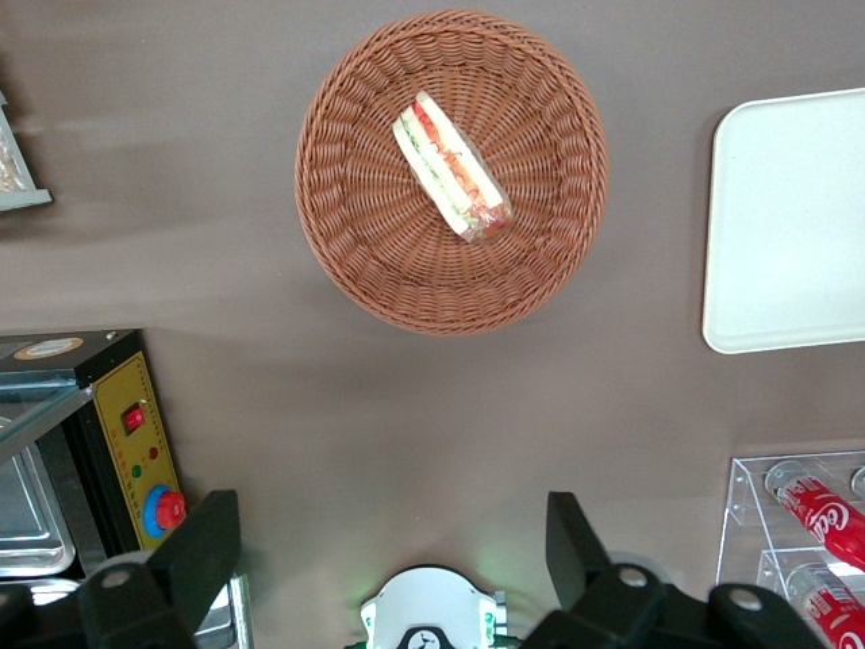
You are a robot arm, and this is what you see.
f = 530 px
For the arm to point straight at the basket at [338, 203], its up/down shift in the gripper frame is 4.7 inches up.
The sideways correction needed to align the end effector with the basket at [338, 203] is 3.4 inches left.
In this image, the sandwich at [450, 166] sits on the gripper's right.
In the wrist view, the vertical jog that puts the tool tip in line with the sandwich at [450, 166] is 5.6 inches up.
